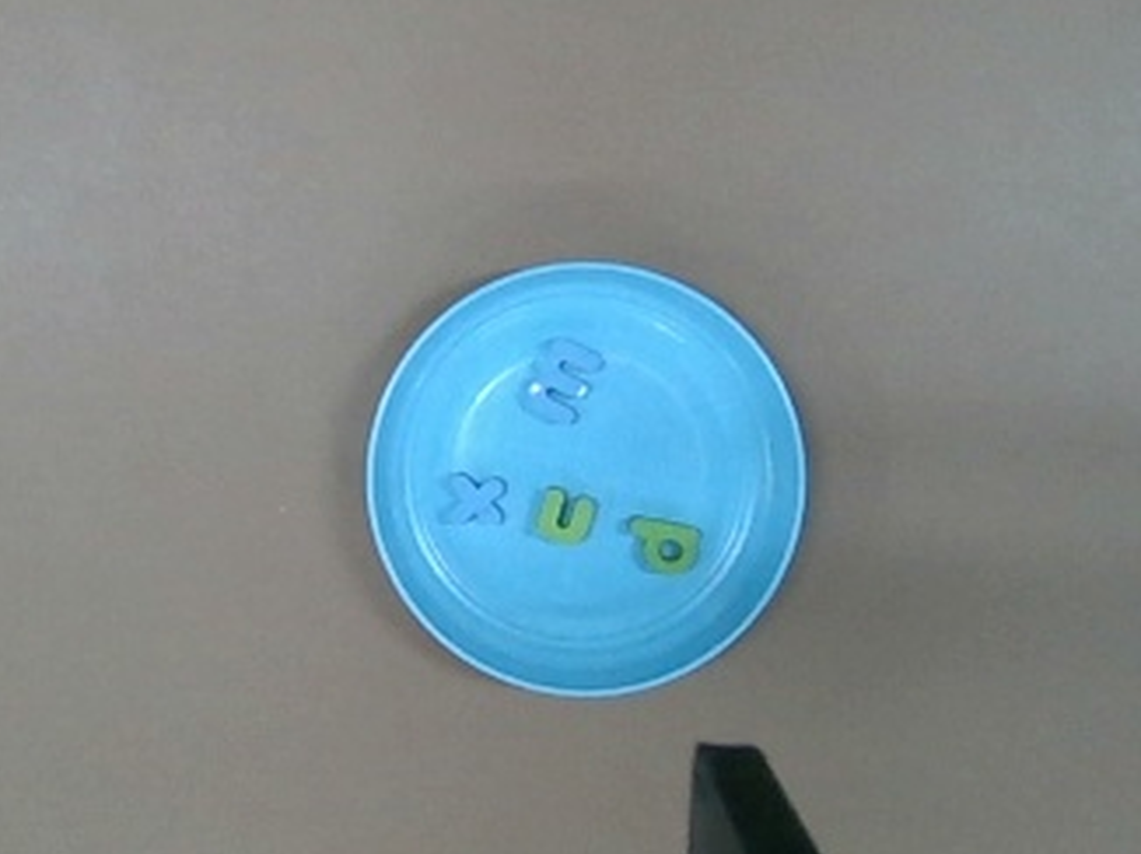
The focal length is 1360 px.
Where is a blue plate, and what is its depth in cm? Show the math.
Location: (586, 470)
Opposite edges: (369, 479), (803, 479)
Size in pixels = 803 - 369 = 434 px
Physical size ≈ 19.9 cm
Depth = focal length × physical size / size in pixels = 1360 × 19.9 / 434 = 62.4 cm
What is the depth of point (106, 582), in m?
0.657
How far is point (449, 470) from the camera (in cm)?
64.5
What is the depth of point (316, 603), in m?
0.653
